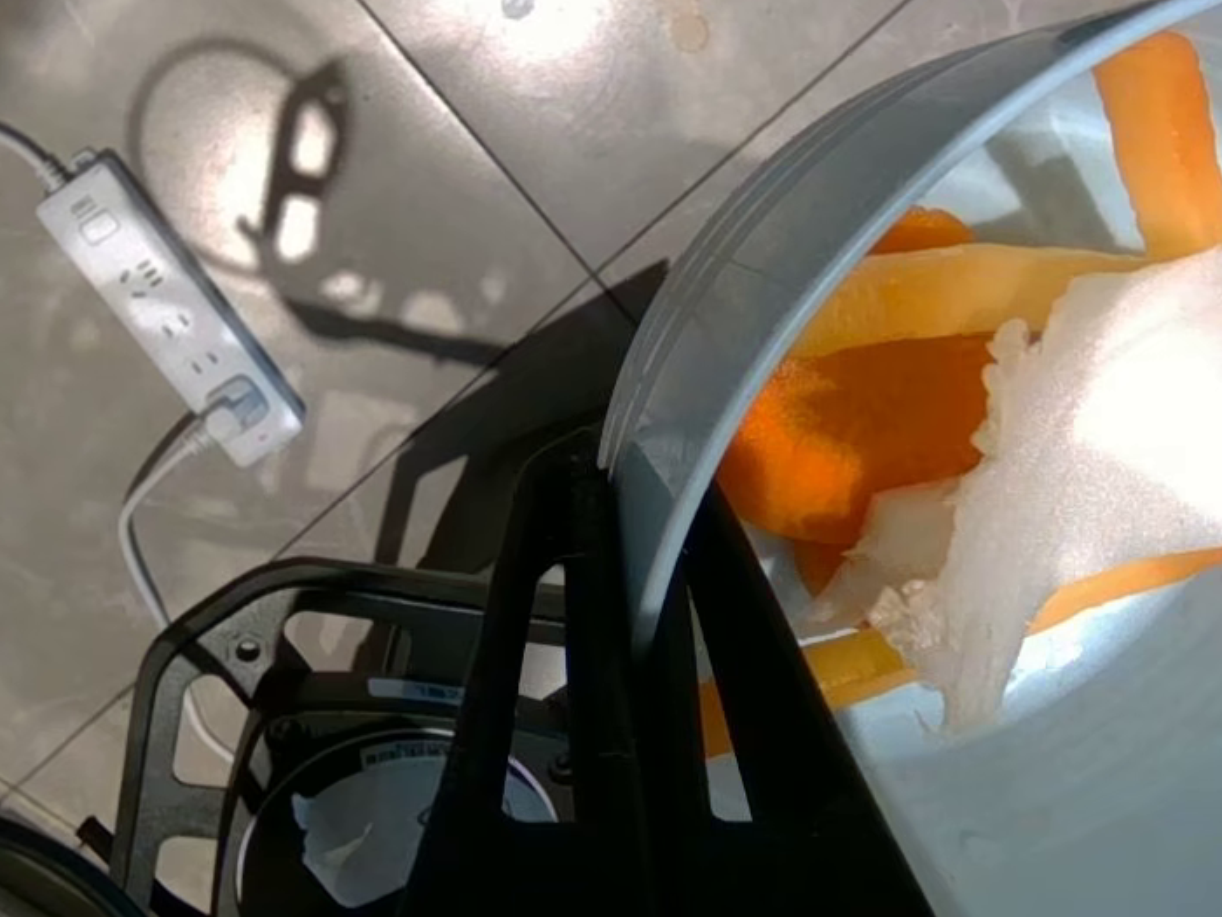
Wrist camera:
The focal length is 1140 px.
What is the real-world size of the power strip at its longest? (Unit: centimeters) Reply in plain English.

Judging from the image, the power strip is about 20.9 centimetres long.

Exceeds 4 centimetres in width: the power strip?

Yep

